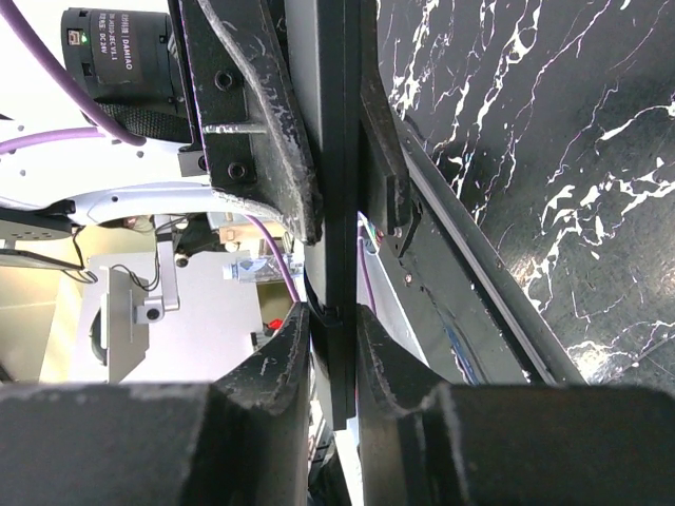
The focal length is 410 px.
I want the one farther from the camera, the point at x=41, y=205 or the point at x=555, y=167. The point at x=41, y=205 sits farther back.
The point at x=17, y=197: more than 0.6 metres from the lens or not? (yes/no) no
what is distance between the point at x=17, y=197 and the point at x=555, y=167 I'd say 0.397 metres.
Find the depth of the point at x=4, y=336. Roughly 3.096 metres.
